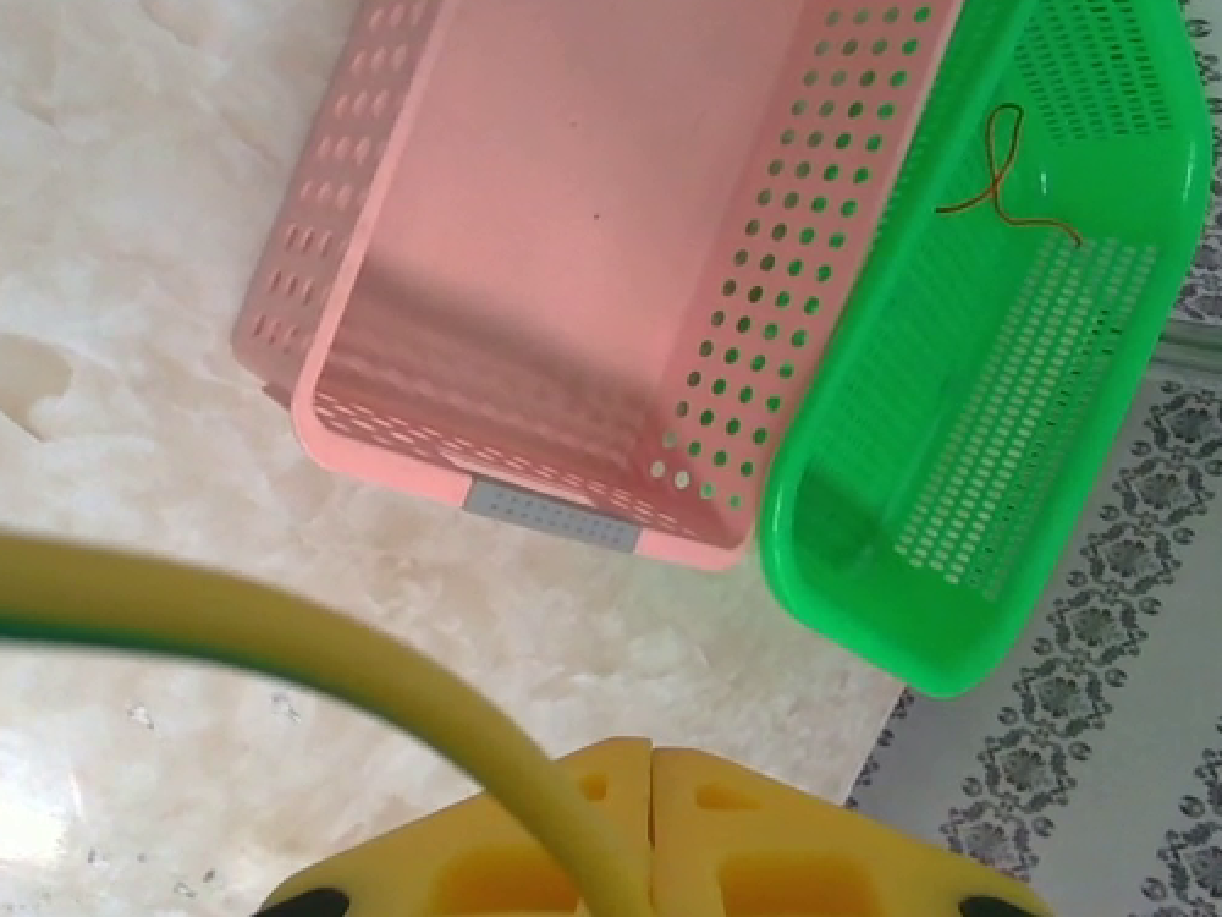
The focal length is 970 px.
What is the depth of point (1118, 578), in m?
0.727
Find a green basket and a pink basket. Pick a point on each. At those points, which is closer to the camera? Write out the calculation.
Green basket: pixel (947, 443), depth ≈ 61.1 cm
Pink basket: pixel (604, 150), depth ≈ 40.1 cm
Compare the depths: 40.1 < 61.1
Closer to the camera: pink basket
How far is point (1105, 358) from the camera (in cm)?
58.4
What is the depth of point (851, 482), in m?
0.575
